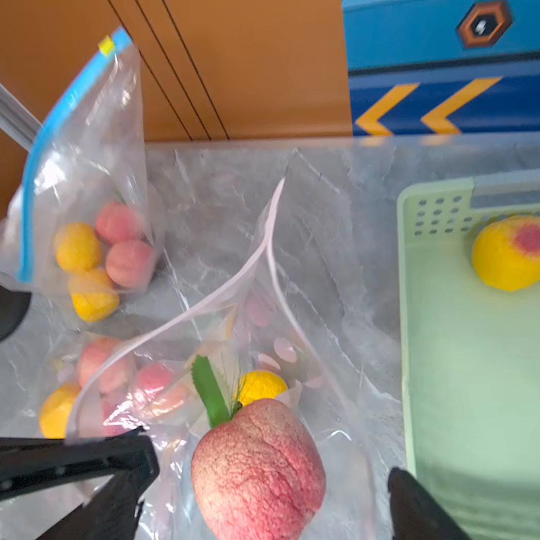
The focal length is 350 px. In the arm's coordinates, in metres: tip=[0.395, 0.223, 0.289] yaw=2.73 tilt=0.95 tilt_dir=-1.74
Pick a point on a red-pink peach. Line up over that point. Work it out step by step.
Red-pink peach: at (259, 483)
Going straight down, the gripper lands at: (314, 483)
Error right in the picture: about -0.022 m
Error up in the picture: about -0.001 m
Picture right, in the arm's axes = (cos(yaw), sin(yaw)) = (cos(2.73), sin(2.73)) = (-0.916, 0.400)
Picture up, in the arm's axes = (-sin(yaw), cos(yaw)) = (-0.400, -0.916)
Move = error right * picture right + error up * picture up = -0.022 * (-0.916, 0.400) + (-0.001) * (-0.400, -0.916) = (0.021, -0.008) m
Goal = tip + move = (0.395, 0.223) + (0.021, -0.008) = (0.416, 0.215) m
Length of the move = sqrt(0.021^2 + (-0.008)^2) = 0.022 m
Lined up before moving (within 0.02 m)? 0.022 >= 0.02, so no
